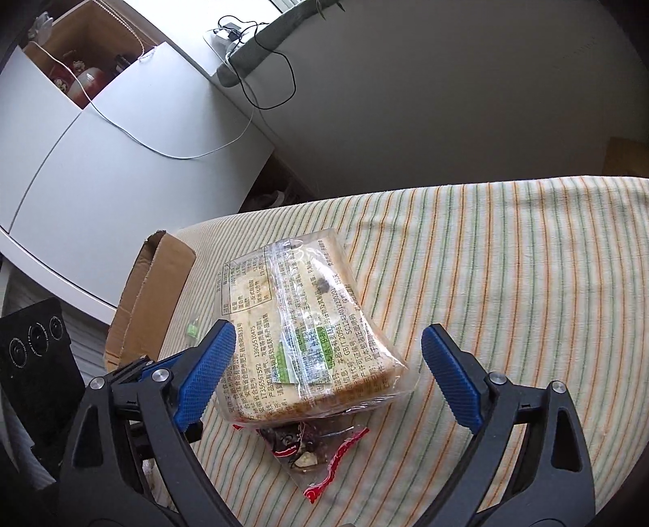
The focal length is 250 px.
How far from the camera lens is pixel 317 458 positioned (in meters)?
0.100

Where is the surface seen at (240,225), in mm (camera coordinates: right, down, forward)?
(-108, -39, 305)

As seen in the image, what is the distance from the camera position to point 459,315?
0.383ft

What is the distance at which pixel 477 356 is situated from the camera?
101 millimetres

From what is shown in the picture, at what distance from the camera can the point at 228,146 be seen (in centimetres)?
61.2

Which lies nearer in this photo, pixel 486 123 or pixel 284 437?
pixel 284 437

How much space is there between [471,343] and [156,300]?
36.9 cm

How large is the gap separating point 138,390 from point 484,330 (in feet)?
0.492

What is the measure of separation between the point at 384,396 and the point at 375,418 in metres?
0.028

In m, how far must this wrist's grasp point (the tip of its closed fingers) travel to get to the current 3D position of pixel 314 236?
0.064

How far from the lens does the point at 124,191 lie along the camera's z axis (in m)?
0.406

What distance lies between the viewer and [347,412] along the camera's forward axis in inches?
4.21

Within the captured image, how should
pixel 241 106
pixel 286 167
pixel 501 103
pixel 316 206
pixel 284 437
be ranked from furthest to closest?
pixel 286 167 → pixel 241 106 → pixel 501 103 → pixel 316 206 → pixel 284 437

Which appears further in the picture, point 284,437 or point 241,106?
point 241,106

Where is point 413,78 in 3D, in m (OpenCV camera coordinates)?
(0.174, -0.352, 0.381)

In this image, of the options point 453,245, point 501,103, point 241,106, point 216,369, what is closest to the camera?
point 216,369

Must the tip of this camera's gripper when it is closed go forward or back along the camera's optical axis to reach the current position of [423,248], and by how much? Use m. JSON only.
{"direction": "forward", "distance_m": 0.019}

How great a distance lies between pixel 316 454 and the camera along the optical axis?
0.334ft

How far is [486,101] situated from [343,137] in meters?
0.369

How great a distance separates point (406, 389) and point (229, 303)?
116 mm

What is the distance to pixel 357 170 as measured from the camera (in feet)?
2.263

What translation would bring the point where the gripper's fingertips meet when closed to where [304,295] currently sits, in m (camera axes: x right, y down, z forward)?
(-0.013, -0.015, 0.007)

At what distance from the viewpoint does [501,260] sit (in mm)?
114

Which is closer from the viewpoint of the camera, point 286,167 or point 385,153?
point 385,153

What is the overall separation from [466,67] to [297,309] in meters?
0.500

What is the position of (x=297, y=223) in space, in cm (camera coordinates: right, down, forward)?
(-2.7, -3.0, 23.5)

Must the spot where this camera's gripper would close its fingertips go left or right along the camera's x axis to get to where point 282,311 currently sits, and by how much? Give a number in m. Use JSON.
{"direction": "left", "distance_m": 0.024}
